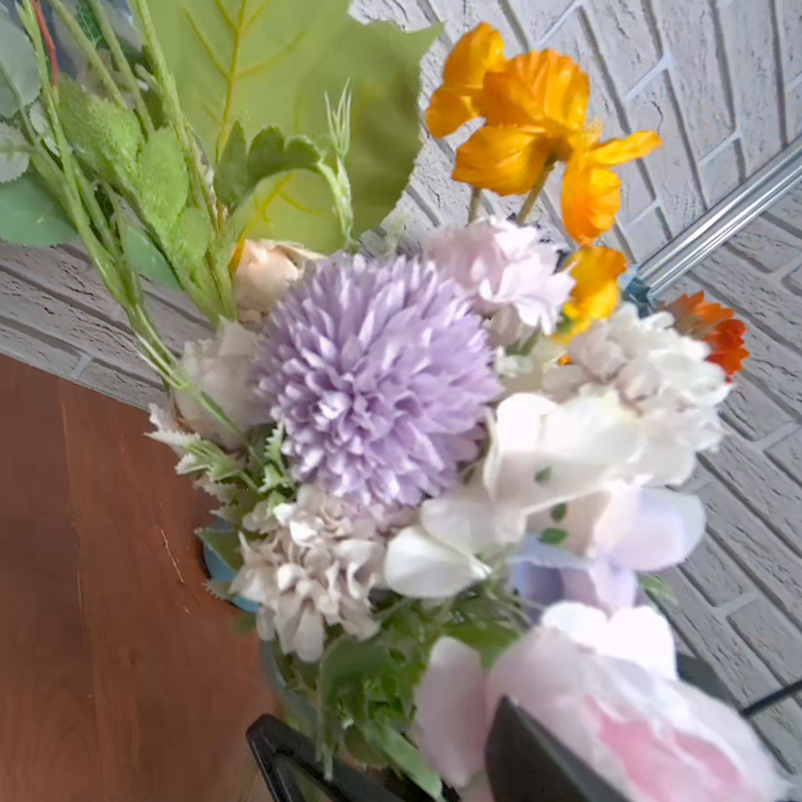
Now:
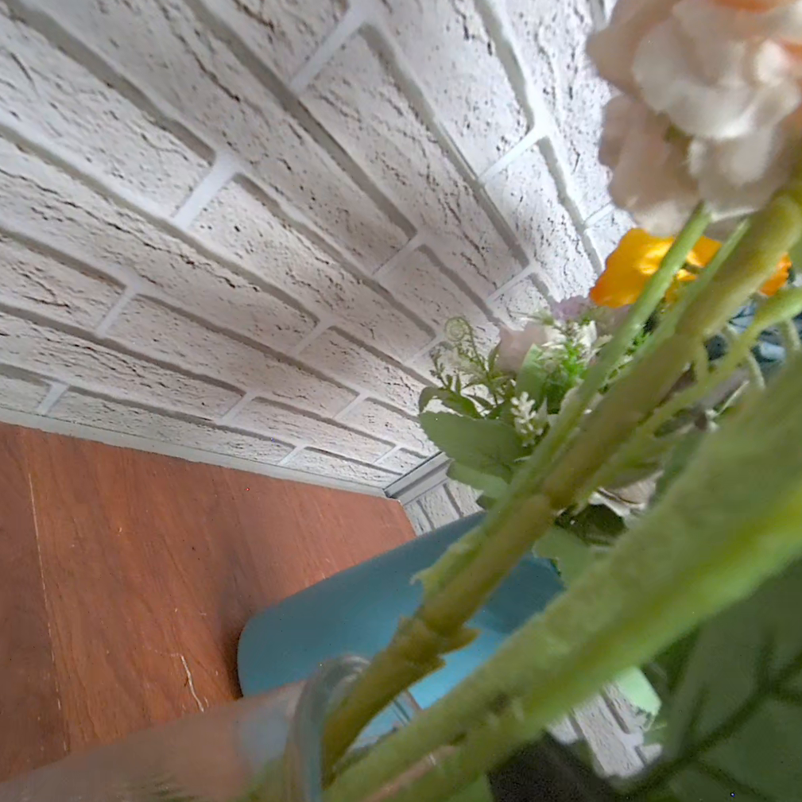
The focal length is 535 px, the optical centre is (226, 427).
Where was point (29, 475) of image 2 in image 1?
[63, 403]
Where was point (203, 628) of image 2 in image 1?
[179, 520]
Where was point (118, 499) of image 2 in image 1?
[123, 432]
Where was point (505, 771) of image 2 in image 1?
on the gripper
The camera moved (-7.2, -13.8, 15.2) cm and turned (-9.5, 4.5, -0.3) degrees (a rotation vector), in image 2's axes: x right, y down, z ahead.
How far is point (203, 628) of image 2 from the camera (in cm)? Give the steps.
In image 1: (179, 520)
Lens distortion: small, but non-square pixels can throw off triangulation
Estimated depth ≈ 38.8 cm
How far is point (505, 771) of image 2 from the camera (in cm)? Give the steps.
In image 1: it moves with the camera, so can't triangulate
Estimated depth ≈ 8.6 cm
